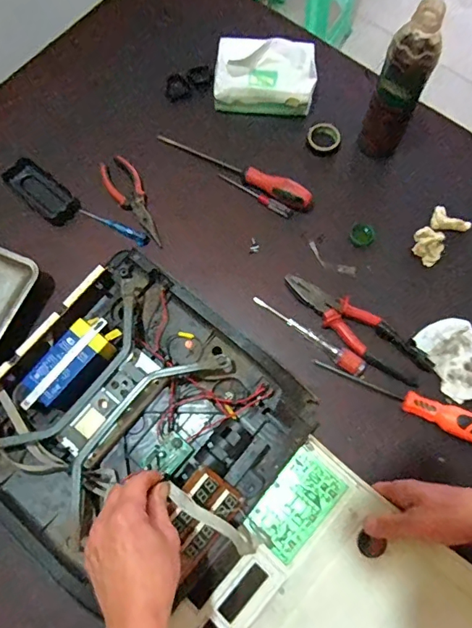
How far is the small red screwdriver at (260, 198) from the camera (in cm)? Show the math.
Opposite edges: (218, 174), (291, 216)
Actual size across the view ~ 12.0 cm
Size in the image = sqrt((291 - 218)**2 + (216 - 174)**2) = 84 px
Focal length ~ 460 px
Distance from the camera = focal length * actual size / size in the image = 460 * 12.0 / 84 = 65.7 cm
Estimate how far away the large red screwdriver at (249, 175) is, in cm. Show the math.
Opposite edges: (160, 134), (308, 210)
Actual size across the view ~ 23.9 cm
Size in the image = sqrt((308 - 160)**2 + (210 - 134)**2) = 166 px
Distance from the camera = focal length * actual size / size in the image = 460 * 23.9 / 166 = 66.2 cm
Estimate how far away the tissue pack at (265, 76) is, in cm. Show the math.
Opposite edges: (213, 76), (317, 76)
Actual size across the view ~ 15.2 cm
Size in the image = 317 - 213 = 104 px
Distance from the camera = focal length * actual size / size in the image = 460 * 15.2 / 104 = 67.2 cm
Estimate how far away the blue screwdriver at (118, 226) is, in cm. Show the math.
Opposite edges: (81, 209), (146, 245)
Actual size across the view ~ 10.5 cm
Size in the image = sqrt((146 - 81)**2 + (245 - 209)**2) = 74 px
Distance from the camera = focal length * actual size / size in the image = 460 * 10.5 / 74 = 65.3 cm
